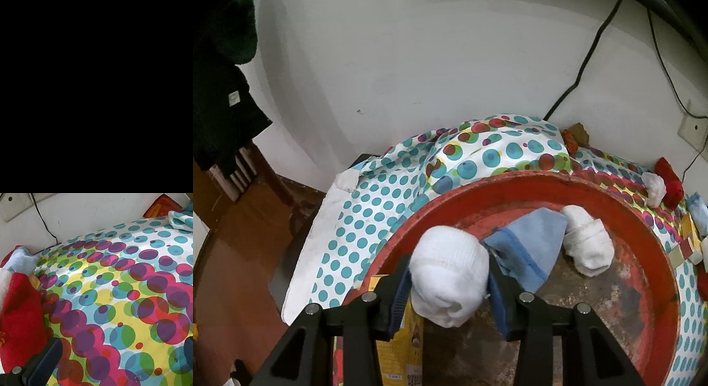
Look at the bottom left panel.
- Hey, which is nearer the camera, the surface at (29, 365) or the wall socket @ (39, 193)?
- the surface at (29, 365)
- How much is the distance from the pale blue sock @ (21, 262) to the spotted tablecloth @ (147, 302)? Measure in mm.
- 176 mm
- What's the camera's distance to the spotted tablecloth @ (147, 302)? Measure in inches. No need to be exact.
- 6 in
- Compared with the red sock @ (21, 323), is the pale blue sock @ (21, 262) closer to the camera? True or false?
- false
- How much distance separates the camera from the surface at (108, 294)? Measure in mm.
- 168 mm
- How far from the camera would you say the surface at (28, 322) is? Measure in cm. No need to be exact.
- 14 cm
